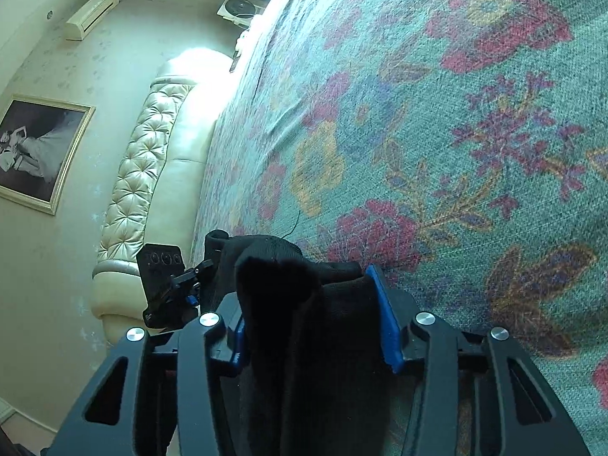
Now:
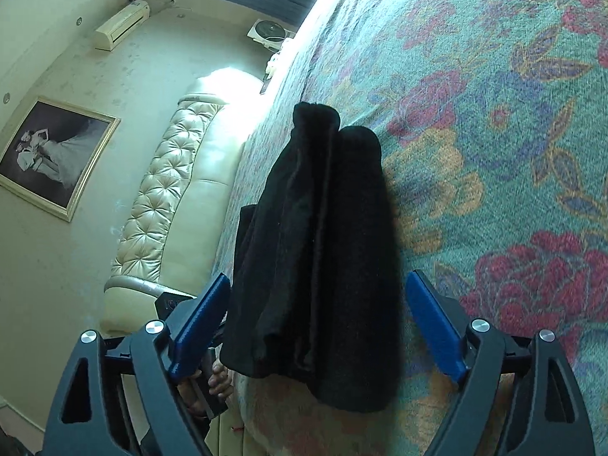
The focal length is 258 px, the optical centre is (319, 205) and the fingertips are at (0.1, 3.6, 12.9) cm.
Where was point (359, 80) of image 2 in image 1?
[295, 73]
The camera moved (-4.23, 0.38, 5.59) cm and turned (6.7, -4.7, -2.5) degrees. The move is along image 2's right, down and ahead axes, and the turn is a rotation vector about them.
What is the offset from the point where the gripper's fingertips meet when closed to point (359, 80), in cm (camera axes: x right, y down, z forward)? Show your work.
In image 1: (295, 73)
Lens distortion: too large to triangulate
Estimated depth ≈ 23.4 cm
Right of the camera ≈ 4.0 cm
Down from the camera ≈ -12.5 cm
From the fingertips = (right, down, depth) - fingertips = (4.0, -12.5, 23.4) - (0.1, 3.6, 12.9) = (3.9, -16.1, 10.5) cm
Between the fingers? no
